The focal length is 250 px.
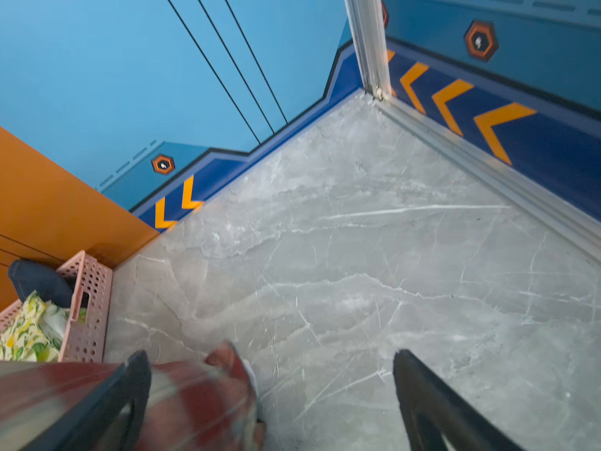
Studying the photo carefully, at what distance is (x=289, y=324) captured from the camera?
0.35 m

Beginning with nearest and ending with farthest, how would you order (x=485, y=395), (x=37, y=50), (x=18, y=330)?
(x=485, y=395) → (x=37, y=50) → (x=18, y=330)

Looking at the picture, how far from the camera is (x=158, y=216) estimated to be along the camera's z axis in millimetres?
562

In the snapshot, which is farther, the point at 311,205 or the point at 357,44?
the point at 357,44

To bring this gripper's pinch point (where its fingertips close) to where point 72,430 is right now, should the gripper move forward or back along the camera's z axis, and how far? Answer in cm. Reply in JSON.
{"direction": "back", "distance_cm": 3.9}

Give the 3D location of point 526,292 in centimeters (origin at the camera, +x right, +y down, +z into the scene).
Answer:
(22.0, 6.2, 28.2)

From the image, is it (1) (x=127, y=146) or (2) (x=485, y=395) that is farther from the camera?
(1) (x=127, y=146)

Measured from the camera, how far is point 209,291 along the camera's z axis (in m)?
0.43

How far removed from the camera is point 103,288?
0.51m

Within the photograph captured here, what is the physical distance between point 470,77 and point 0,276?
95.1 centimetres

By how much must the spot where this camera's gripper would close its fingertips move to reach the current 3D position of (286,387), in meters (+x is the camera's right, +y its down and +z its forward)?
(-0.007, 0.137, 0.220)

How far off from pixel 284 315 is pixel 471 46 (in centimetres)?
40.3

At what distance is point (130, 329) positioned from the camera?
1.497 feet

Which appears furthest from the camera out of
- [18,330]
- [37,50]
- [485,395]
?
[18,330]

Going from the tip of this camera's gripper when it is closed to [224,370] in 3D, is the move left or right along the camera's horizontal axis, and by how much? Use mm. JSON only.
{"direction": "left", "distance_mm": 91}

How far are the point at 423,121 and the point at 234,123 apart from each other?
35.6cm

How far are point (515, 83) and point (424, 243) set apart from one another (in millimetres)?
197

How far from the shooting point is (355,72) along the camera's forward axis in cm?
54.1

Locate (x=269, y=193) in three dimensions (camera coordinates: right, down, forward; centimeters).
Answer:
(-6.3, -5.9, 48.8)

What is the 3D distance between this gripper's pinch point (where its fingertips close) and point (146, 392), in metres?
0.04

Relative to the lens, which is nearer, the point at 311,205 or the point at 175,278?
the point at 311,205

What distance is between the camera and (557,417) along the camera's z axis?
0.779ft

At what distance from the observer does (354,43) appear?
0.50 m

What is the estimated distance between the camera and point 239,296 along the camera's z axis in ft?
1.32

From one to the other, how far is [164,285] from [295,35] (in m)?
0.50

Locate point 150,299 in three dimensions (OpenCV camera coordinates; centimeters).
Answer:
(-30.0, 13.8, 47.3)

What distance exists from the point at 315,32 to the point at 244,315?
0.47m
